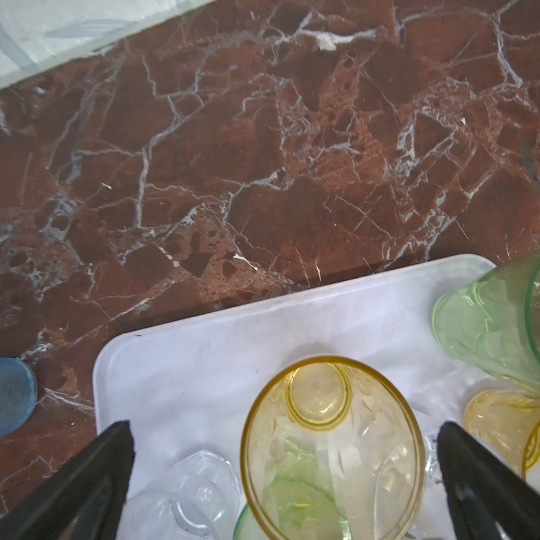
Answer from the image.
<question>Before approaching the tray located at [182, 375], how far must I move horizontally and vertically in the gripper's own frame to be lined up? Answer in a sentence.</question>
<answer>It's 97mm to the left and 123mm down in the gripper's frame.</answer>
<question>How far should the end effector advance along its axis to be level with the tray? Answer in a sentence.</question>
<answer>The forward offset of the tray from the gripper's fingertips along the tool axis is 147mm.</answer>
